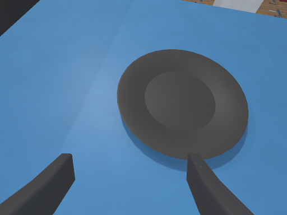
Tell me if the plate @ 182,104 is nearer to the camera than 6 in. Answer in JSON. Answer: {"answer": false}
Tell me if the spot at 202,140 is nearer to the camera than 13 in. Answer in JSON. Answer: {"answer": true}
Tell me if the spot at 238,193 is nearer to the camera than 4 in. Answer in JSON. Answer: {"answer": false}
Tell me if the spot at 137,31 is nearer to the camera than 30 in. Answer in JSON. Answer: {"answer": true}
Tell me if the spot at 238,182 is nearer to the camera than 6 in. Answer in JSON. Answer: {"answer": false}
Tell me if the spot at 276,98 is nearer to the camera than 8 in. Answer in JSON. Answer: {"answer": false}
